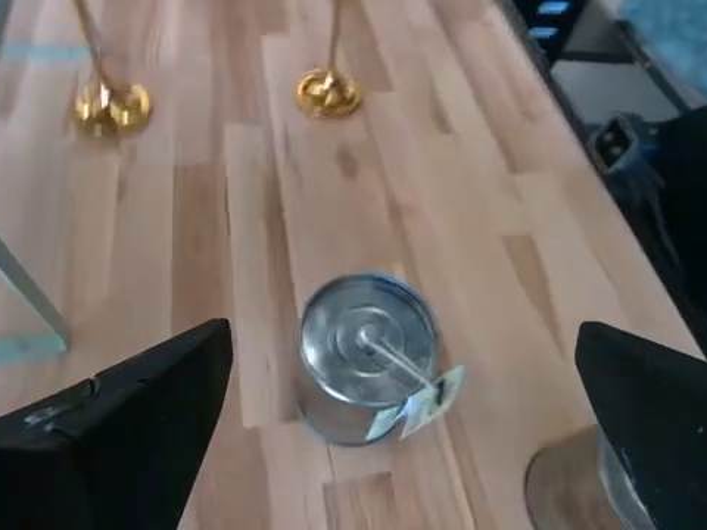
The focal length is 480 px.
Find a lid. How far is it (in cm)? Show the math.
Location: (368, 302)
Opposite edges: (301, 340), (436, 340)
Size in the image = 436 − 301 = 135 px
True size ≈ 7.2 cm
Depth = focal length × true size / size in the image = 480 × 7.2 / 135 = 25.6 cm
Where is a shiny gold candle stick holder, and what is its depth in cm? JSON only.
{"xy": [111, 105], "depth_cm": 42.9}
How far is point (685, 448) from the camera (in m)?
0.076
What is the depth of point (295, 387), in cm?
32.3
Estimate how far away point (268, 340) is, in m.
0.338
